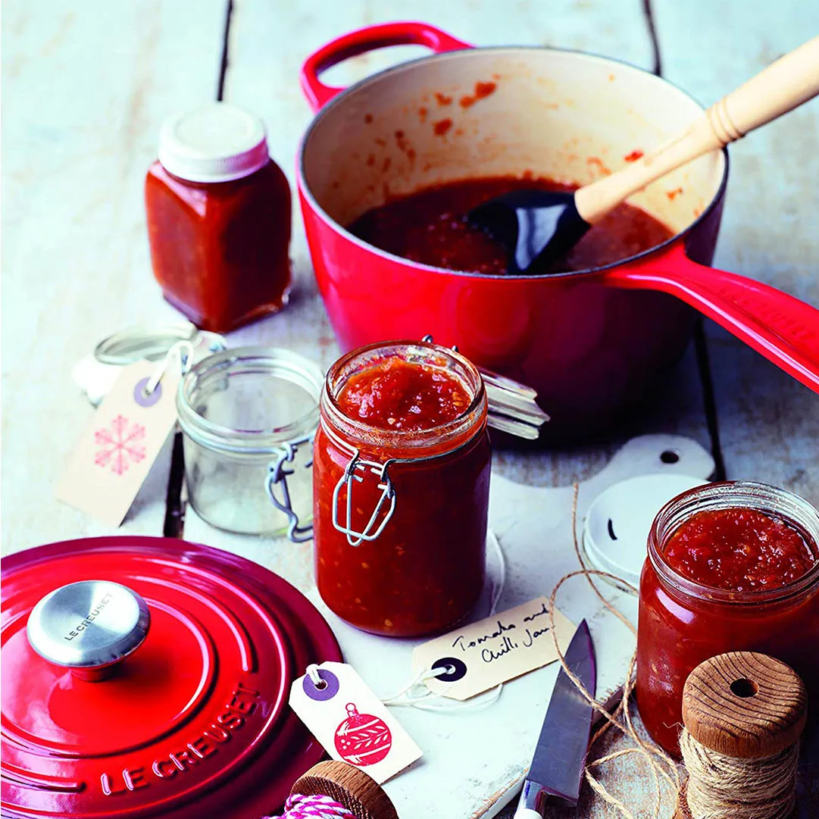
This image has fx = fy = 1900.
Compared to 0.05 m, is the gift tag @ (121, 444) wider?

nope

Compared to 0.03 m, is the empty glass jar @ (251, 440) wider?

yep

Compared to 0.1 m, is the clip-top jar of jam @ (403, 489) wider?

nope

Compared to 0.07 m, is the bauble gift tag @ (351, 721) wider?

nope

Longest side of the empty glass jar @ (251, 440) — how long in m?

0.089

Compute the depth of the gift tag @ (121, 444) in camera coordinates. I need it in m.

0.931

